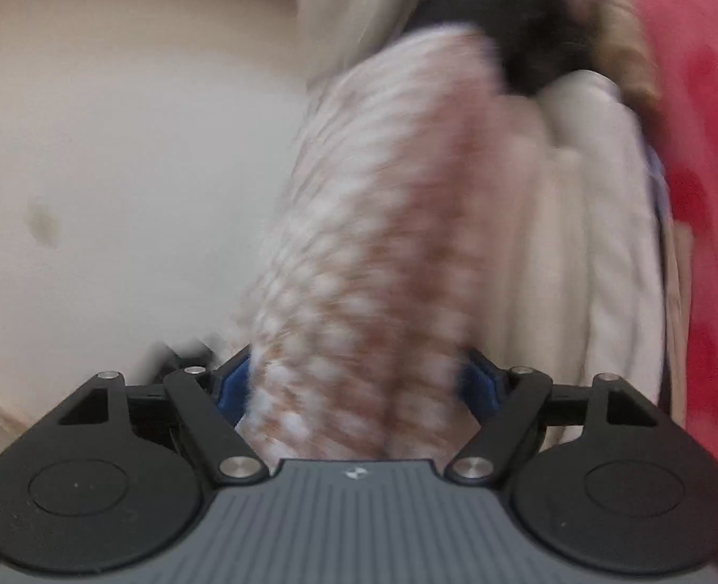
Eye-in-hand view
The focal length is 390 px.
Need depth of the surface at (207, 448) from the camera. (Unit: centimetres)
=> 6.5 cm
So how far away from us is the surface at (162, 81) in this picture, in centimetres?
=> 99.8 cm
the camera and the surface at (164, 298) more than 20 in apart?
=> yes
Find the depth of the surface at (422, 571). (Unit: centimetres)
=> 4.1 cm
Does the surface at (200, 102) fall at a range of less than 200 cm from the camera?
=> yes
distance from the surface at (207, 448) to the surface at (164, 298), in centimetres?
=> 105.8 cm
